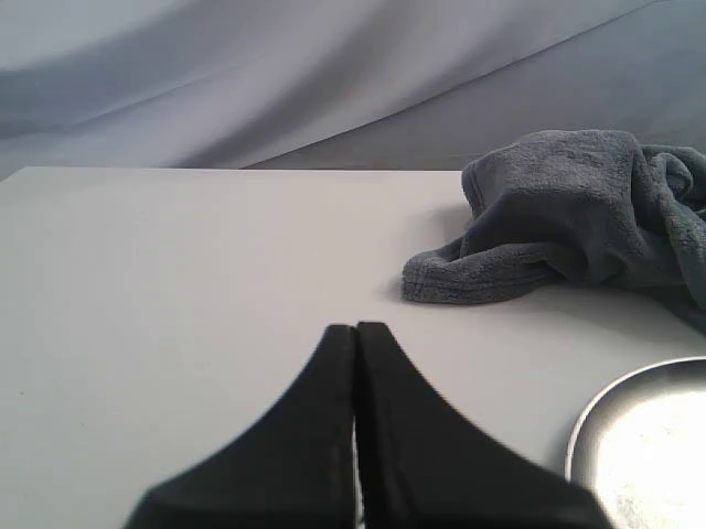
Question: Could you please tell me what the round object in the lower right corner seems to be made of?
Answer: It seems to be made of shiny, silvery metal.

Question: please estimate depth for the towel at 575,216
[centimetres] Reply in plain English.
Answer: From where the picture was taken, the towel at 575,216 is about 38.3 cm away.

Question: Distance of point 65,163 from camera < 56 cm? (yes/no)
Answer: no

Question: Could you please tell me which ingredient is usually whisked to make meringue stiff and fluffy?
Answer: Egg whites

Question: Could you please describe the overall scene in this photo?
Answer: A pale tabletop fills most of the view, with a crumpled dark grey cloth towards the right and part of a round, shiny metallic object in the lower right corner. Dark gripper fingers reach in from the bottom edge, and light grey draped fabric hangs behind the table.

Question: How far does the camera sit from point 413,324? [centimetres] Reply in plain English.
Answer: Relative to the camera, point 413,324 sits at a depth of 40.9 cm.

